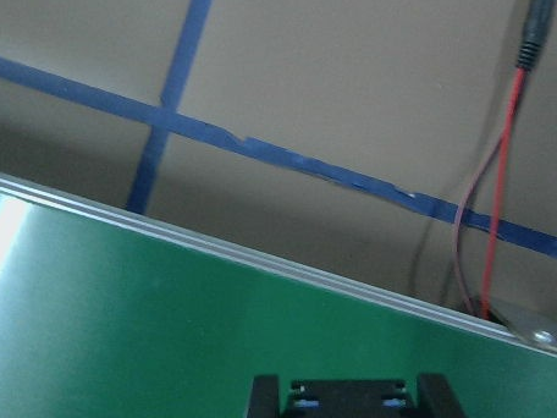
Seen from the camera, the point at 498,78 lies at a depth of 27.7 centimeters.
Looking through the camera, the point at 236,82 is about 28.3 centimeters away.
Going straight from the point at 20,210 to the point at 192,386 covers 9.6 centimeters.
The point at 89,38 is at a depth of 28.4 centimeters.
The real-world distance between the point at 276,170 and the point at 498,78 is approximately 12.1 centimeters.
The camera depth at the point at 192,386 is 23.0 centimeters.
The camera's distance to the point at 276,170 comes out to 28.9 centimeters.
